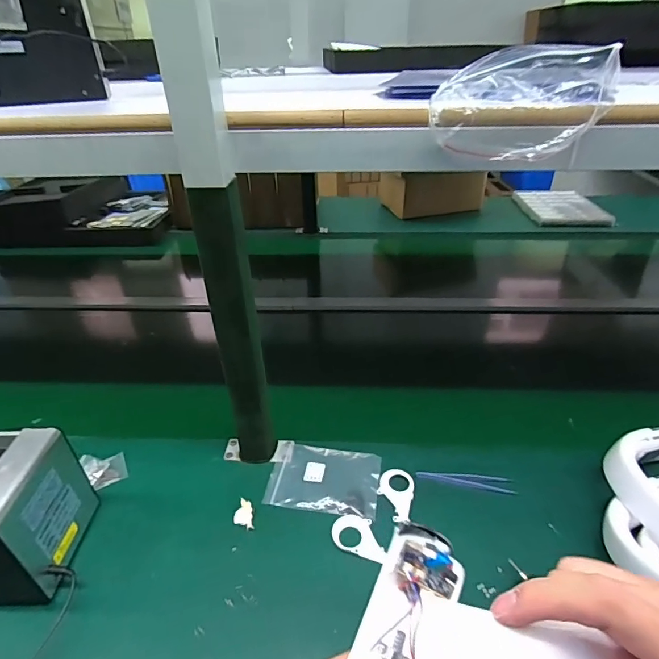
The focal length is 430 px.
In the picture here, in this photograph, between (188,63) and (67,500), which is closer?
(188,63)

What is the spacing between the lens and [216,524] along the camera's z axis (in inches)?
21.72

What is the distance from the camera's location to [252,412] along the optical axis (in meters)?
0.565

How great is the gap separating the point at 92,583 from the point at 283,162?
0.513 metres

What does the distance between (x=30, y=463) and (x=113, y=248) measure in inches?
65.04

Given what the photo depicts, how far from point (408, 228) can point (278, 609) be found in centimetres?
135.0

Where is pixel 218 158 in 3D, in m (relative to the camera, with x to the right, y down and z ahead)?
(-0.103, -0.158, 0.398)

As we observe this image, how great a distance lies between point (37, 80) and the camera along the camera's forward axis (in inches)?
20.68

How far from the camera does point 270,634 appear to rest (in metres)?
0.447

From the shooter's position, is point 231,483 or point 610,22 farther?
point 610,22

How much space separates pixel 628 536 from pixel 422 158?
46.3cm

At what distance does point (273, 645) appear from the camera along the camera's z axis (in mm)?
439

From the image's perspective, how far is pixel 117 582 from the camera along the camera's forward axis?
0.491 m

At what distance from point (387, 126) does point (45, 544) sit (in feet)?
1.859

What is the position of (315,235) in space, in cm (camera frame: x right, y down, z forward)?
(-4.7, -31.5, 143.6)

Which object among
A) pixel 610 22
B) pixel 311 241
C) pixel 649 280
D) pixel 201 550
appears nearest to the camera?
pixel 201 550

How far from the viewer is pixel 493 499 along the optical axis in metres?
0.662

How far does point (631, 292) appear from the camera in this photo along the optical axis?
2.363 m

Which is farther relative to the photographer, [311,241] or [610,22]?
[311,241]

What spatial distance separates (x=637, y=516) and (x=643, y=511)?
1.1cm

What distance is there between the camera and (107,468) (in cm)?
62.0

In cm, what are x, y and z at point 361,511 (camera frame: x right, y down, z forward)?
(4.2, 23.9, 56.4)

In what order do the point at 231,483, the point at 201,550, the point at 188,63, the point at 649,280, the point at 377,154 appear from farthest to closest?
the point at 649,280 → the point at 231,483 → the point at 201,550 → the point at 377,154 → the point at 188,63
